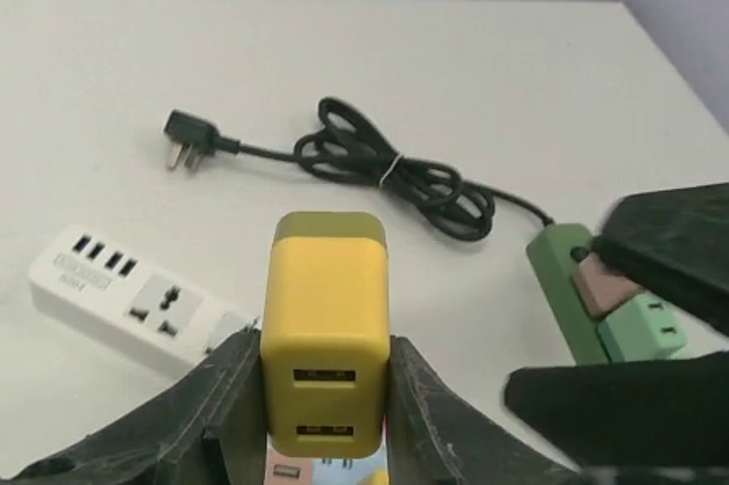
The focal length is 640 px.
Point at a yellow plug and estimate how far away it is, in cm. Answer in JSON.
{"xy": [326, 318], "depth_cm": 12.5}
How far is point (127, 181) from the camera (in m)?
0.447
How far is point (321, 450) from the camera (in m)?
0.139
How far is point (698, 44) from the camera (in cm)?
74.9
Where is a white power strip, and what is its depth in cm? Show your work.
Pixel: (95, 284)
Endpoints: (114, 346), (157, 266)
Span in the image = sqrt((157 - 114)^2 + (346 - 266)^2) = 91 px
True span: about 5.3 cm
Depth = focal length * true span / span in the image = 640 * 5.3 / 91 = 37.3 cm
